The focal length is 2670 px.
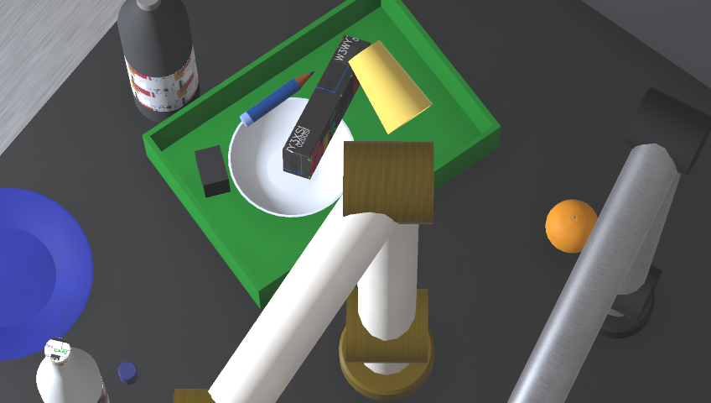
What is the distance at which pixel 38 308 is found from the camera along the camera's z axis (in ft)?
11.24

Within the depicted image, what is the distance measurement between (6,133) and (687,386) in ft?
4.36

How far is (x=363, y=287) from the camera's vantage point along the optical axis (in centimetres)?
315.3

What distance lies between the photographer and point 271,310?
9.764ft

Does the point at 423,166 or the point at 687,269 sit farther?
the point at 687,269

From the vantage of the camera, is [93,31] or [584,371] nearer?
[584,371]

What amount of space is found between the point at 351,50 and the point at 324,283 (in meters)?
0.58

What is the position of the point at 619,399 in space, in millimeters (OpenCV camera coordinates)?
(334, 250, 3384)

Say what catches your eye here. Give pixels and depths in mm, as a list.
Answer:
- cylinder (128,373): 3375 mm
- bottle (70,375): 3151 mm

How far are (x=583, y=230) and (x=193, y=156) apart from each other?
0.52m

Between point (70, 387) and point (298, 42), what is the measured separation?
23.46 inches

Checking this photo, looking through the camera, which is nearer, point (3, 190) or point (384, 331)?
point (384, 331)

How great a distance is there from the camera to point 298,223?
11.367ft

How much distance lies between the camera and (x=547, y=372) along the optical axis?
288.1cm

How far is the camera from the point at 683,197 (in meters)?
3.48

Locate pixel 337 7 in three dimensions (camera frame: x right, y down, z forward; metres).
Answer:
(-0.024, -0.253, 3.490)

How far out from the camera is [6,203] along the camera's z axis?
346.5 cm

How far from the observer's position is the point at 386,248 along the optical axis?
303.8cm
